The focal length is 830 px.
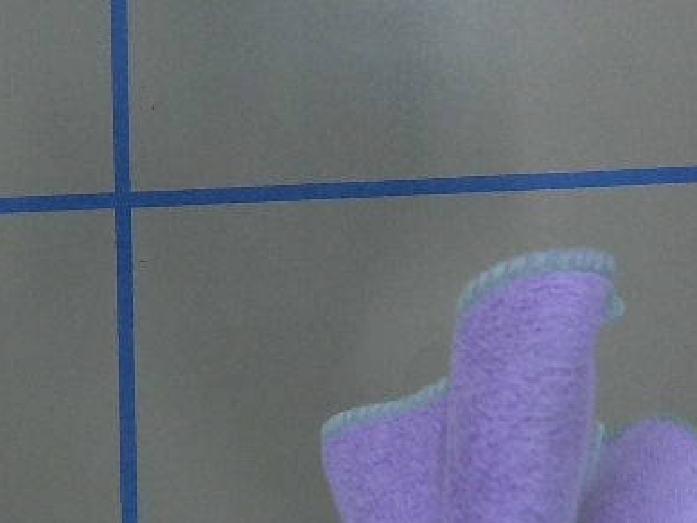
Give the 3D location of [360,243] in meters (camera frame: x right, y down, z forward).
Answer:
(0.007, -0.011, 0.518)

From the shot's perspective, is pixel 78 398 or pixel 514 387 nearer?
pixel 514 387

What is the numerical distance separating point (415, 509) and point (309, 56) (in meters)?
0.402

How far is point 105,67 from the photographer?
0.535 m

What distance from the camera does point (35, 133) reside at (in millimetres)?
538

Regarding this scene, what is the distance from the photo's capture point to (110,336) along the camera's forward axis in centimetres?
52.8

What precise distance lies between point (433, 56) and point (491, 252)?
12.8 centimetres

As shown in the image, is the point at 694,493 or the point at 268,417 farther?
the point at 268,417

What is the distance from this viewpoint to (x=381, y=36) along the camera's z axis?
1.711 ft

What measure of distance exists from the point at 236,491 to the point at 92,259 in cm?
17.0

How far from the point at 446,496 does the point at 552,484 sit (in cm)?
2.1

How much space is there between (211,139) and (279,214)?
0.064 metres

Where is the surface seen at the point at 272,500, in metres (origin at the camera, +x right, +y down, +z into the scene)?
(-0.047, 0.148, 0.516)

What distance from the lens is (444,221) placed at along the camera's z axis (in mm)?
514

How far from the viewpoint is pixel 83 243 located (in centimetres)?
53.2

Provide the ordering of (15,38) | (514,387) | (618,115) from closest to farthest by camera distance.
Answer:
(514,387)
(618,115)
(15,38)

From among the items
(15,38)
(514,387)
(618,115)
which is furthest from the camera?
(15,38)

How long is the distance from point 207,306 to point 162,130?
11.4 cm

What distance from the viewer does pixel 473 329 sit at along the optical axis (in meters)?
0.166

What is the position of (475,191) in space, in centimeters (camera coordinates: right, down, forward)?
(7.9, -4.4, 51.3)

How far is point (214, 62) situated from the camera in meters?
0.530

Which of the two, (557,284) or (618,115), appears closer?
(557,284)

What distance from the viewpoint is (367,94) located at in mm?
521
